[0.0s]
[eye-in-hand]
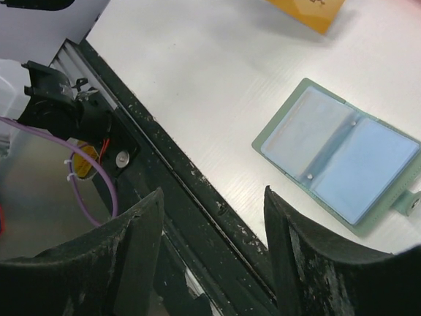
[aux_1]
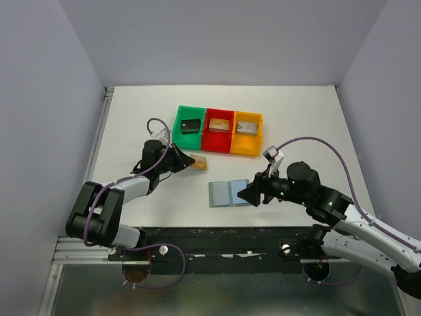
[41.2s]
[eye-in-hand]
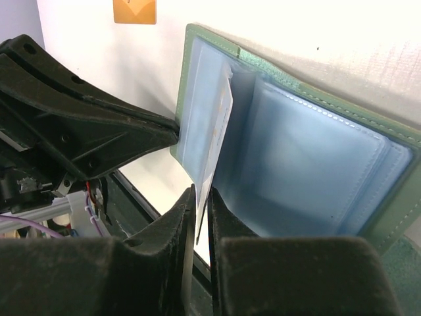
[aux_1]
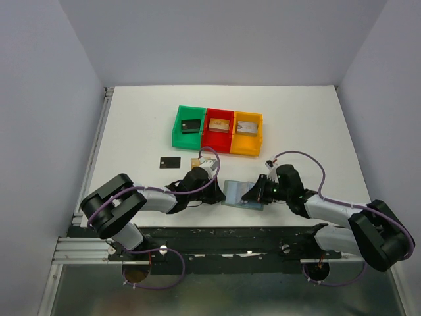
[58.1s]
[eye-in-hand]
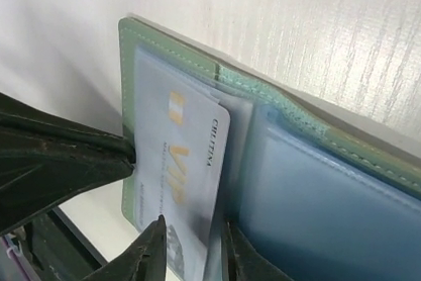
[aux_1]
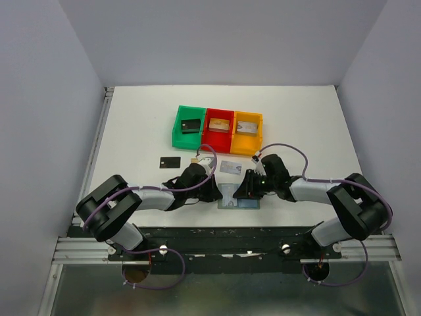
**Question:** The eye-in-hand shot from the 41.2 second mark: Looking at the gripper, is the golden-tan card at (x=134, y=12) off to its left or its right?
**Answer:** left

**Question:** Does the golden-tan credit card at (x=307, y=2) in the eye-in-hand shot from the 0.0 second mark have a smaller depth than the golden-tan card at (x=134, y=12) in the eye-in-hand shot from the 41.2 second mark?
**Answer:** no

